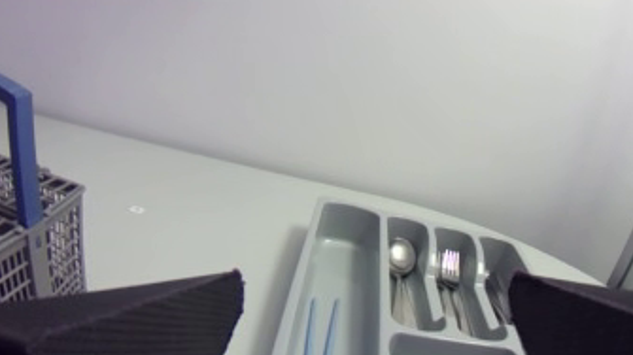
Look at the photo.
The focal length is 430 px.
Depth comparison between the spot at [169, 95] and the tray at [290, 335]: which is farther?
the spot at [169, 95]
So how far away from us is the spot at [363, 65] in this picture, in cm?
73.9 cm
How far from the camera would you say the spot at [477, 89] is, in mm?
734 mm
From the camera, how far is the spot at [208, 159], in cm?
78.4 cm
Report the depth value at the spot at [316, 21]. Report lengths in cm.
72.1 cm
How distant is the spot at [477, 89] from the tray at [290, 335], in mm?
587 mm
